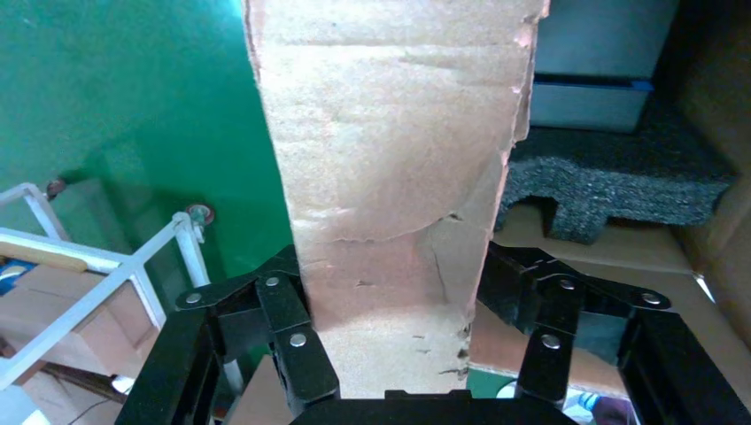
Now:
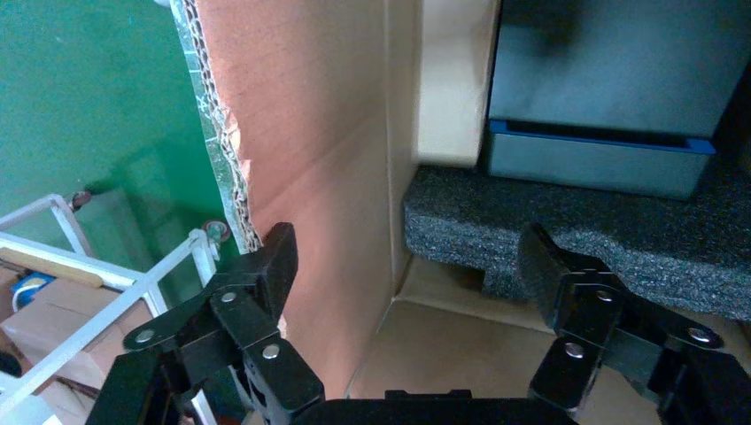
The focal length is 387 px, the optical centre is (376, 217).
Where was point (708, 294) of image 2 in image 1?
[646, 203]
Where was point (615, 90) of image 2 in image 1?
[571, 40]
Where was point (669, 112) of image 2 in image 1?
[615, 58]
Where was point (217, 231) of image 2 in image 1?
[200, 214]
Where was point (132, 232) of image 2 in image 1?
[110, 221]
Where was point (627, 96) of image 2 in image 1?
[580, 44]
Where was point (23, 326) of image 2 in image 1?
[5, 312]
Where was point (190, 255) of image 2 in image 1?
[174, 238]
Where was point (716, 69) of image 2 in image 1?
[651, 19]
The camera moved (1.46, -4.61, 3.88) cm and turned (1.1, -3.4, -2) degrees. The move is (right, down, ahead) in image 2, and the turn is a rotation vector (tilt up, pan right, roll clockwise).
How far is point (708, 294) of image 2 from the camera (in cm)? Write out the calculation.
In image 1: (646, 203)
Lens distortion: small
Corrected for the turn = (646, 203) rotated by (-1.1, 3.4, 2) degrees = (682, 220)
Shift in y = 220 - 294 = -74 px
Pixels from centre = 220 - 217 = 3 px
Depth = (focal length × move down - pixels from centre × move ahead) / shift = (387 × (-4.61) - 3 × 3.88) / (-74) = (-1784.07 - 11.64) / (-74) = -1795.71 / (-74) = 24.3 cm
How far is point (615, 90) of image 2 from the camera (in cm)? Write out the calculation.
In image 1: (571, 40)
Lens distortion: small
Corrected for the turn = (571, 40) rotated by (-1.1, 3.4, 2) degrees = (605, 51)
Shift in y = 51 - 90 = -39 px
Pixels from centre = 51 - 217 = -166 px
Depth = (focal length × move down - pixels from centre × move ahead) / shift = (387 × (-4.61) - (-166) × 3.88) / (-39) = (-1784.07 - (-644.08)) / (-39) = -1139.99 / (-39) = 29.2 cm
